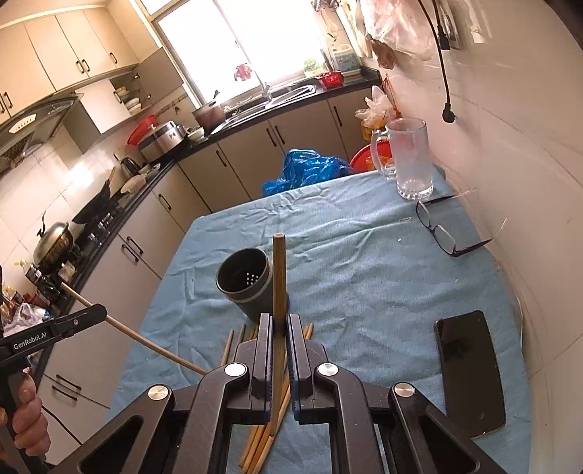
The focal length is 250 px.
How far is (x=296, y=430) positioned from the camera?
23.4 cm

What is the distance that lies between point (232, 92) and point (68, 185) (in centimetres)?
144.9

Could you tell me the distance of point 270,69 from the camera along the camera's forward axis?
1.616 metres

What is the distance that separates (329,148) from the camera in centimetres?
144.0

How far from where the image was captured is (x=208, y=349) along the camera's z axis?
1.220 ft

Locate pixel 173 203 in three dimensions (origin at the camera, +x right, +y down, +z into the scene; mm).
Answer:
(-762, -231, 1471)

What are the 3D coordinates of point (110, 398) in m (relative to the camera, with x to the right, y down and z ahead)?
(-0.799, 0.701, 0.696)

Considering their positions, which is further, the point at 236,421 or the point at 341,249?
the point at 341,249

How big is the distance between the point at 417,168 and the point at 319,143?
110.3 centimetres

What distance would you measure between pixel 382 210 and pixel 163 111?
2104mm

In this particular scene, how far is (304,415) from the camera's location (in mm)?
59

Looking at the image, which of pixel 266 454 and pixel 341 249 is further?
pixel 341 249

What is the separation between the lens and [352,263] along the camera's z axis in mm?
401

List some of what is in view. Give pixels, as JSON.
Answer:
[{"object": "dark holder", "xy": [246, 280]}]

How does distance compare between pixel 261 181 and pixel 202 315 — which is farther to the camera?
pixel 261 181

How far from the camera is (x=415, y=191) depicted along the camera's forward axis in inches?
17.76

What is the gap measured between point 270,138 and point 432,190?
3.873 feet

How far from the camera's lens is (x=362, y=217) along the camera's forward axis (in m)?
0.476
